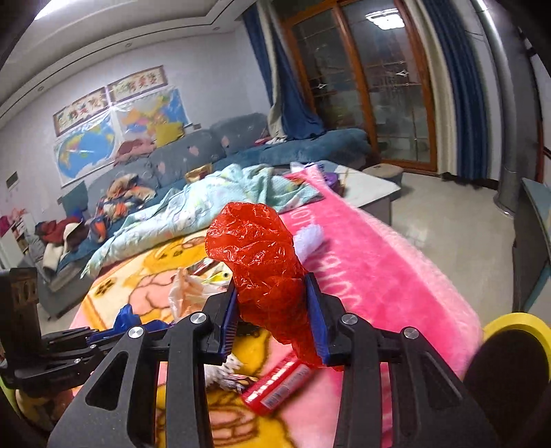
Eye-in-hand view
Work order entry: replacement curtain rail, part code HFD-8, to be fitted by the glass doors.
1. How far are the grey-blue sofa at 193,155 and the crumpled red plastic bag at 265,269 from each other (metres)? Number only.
2.725
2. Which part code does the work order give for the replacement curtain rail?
The part code is HFD-8.
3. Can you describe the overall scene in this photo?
This is a lived-in room with a bed or similar surface covered in bright, patterned bedding and scattered items. Behind it are a long cushioned sofa, maps on the wall and tall wood-framed glass doors with dark blue curtains. Black gripper parts are visible in the foreground.
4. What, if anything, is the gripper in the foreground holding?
It is holding a crumpled, shiny red plastic item between its black fingers.
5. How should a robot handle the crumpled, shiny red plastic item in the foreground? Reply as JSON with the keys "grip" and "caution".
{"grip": "light pinch on a gathered fold", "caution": "move slowly so the thin plastic does not tear or slip"}
